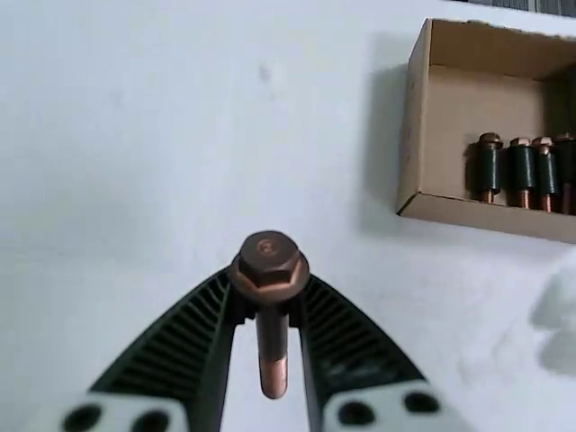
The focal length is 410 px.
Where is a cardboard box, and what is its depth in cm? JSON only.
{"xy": [481, 78], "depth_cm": 36.8}
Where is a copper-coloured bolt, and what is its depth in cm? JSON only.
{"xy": [268, 272], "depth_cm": 11.0}
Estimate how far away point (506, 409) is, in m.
0.285
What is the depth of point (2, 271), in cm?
31.8
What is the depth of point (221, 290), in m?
0.117
